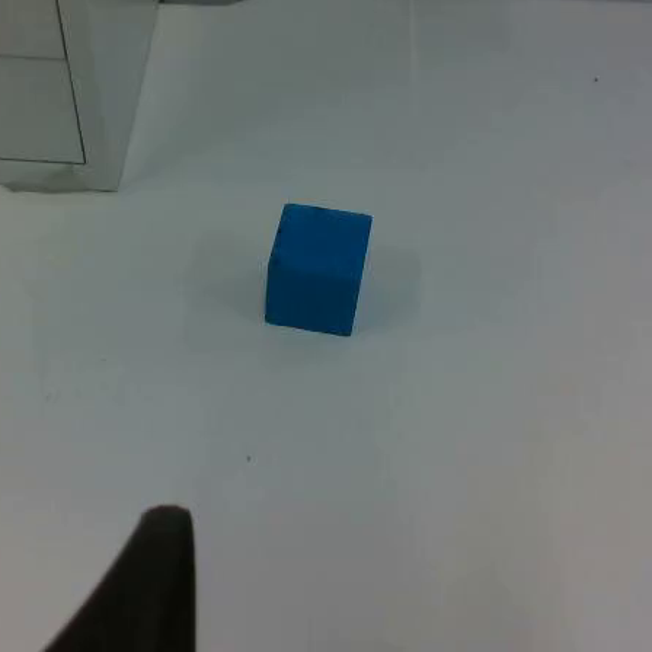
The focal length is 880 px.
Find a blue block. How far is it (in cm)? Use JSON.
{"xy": [319, 269], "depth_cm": 46.2}
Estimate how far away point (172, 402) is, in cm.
46.8
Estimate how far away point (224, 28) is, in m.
0.699
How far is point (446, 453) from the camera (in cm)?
44.9
